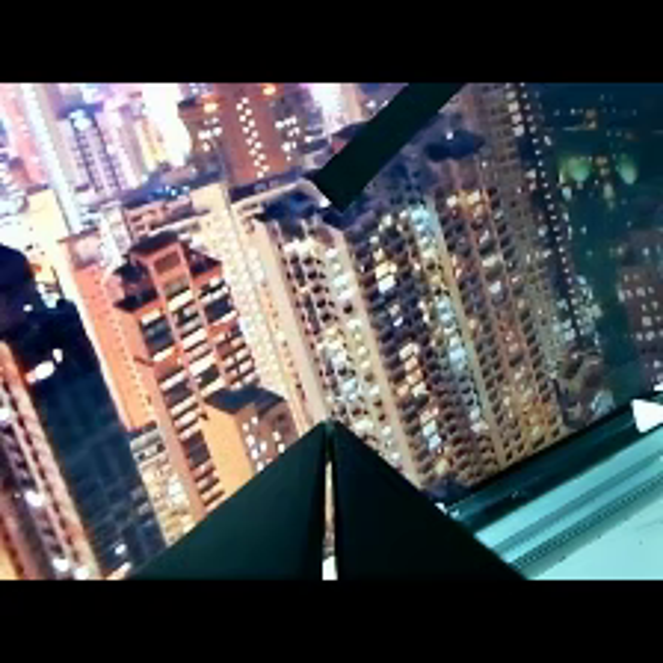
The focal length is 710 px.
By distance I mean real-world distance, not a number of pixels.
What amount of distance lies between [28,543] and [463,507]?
252mm

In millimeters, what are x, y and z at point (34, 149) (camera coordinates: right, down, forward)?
(-123, -87, 318)

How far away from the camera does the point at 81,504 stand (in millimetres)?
344

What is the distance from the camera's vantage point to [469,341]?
428 millimetres

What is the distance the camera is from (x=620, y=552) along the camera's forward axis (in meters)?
0.497

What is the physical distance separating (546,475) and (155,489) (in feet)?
0.840

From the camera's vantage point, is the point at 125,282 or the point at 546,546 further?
the point at 546,546

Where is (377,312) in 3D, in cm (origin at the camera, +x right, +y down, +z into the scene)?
(3.8, -1.7, 40.0)

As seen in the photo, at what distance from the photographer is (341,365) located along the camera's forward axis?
394 mm

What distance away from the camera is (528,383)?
1.478ft

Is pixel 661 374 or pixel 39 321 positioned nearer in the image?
pixel 39 321

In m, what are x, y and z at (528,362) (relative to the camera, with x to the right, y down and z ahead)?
(0.138, 0.012, 0.449)

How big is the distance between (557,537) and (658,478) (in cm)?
9.2

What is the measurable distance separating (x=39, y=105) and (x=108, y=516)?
19.6 cm

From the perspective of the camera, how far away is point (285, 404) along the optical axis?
1.254 ft

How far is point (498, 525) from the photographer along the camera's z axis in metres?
0.453

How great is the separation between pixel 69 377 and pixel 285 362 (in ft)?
0.361

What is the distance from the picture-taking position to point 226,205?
357 millimetres

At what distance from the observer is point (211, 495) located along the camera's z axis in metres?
0.371

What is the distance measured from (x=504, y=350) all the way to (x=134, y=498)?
0.236 m
